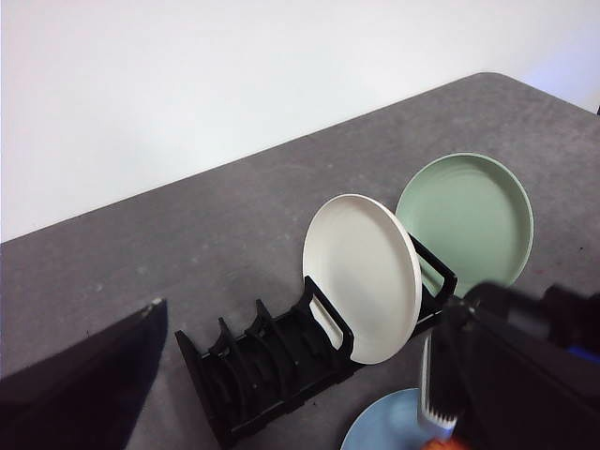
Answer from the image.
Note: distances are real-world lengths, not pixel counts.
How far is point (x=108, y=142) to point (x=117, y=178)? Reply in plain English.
It's about 74 millimeters.
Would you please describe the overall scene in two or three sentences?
A black dish rack sits on a dark grey table, with a cream-white plate standing in it. A pale green plate is behind the rack, and a blue plate or dish is partly visible in front. Dark, blurry gripper parts show at the lower edges, and there is a plain white surface beyond the table.
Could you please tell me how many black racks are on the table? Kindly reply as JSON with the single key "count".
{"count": 1}
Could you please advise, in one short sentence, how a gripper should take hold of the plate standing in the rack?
Pinch it gently by its exposed upper rim and lift it straight up out of the slot.
